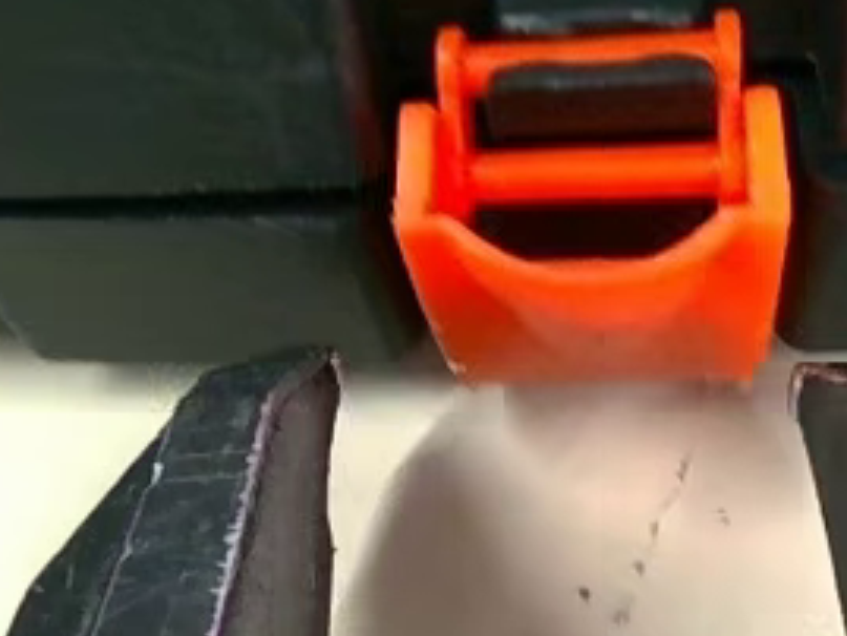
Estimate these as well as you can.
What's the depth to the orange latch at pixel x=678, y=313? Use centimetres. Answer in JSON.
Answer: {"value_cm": 9.0}
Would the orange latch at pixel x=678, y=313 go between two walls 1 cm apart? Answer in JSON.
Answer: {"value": false}
